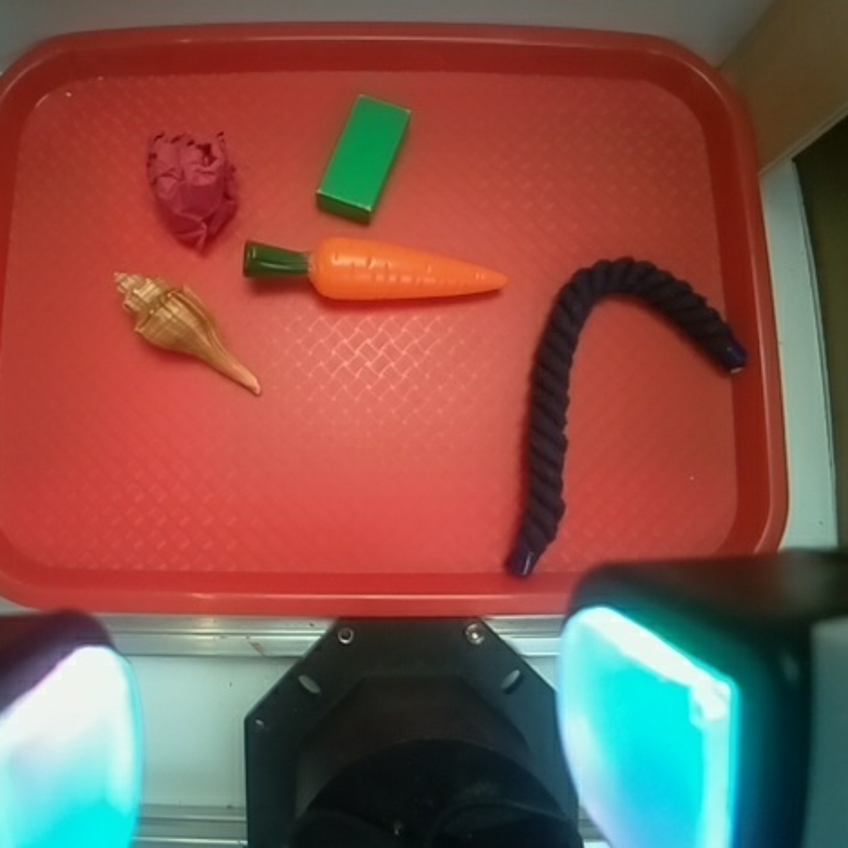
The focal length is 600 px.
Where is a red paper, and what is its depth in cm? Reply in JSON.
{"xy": [192, 187], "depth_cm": 25.8}
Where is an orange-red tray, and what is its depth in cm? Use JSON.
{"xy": [342, 507], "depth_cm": 28.6}
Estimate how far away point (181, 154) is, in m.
0.260
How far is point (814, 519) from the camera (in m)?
0.297
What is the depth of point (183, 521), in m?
0.285
